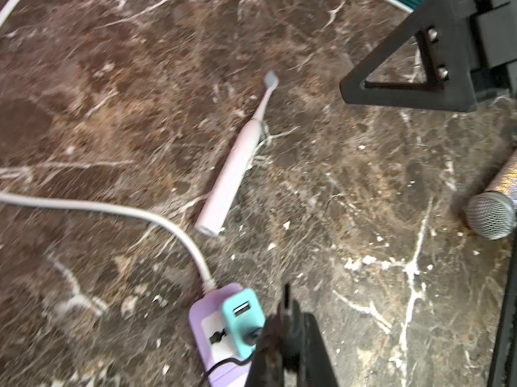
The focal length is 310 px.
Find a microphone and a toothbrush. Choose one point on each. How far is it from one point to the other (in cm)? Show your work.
Microphone: at (492, 210), depth ≈ 37.5 cm
Toothbrush: at (221, 196), depth ≈ 32.2 cm
Gap in the image plane ≈ 31.2 cm
Depth gap = 37.5 - 32.2 = 5.3 cm
Distance = sqrt(gap in the image plane^2 + depth gap^2) = sqrt(31.2^2 + 5.3^2) = 31.6 cm
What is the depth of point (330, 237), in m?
0.353
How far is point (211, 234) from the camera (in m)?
0.314
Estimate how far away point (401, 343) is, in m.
0.320
